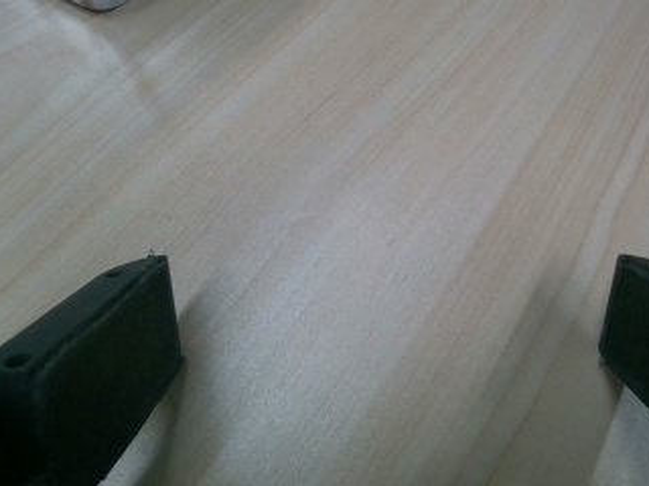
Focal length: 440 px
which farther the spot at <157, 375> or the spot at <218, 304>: spot at <218, 304>
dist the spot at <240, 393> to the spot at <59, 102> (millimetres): 123
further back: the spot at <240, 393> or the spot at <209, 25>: spot at <209, 25>
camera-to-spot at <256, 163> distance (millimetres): 145
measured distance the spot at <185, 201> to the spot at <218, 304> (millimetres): 36
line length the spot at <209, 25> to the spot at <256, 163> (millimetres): 70
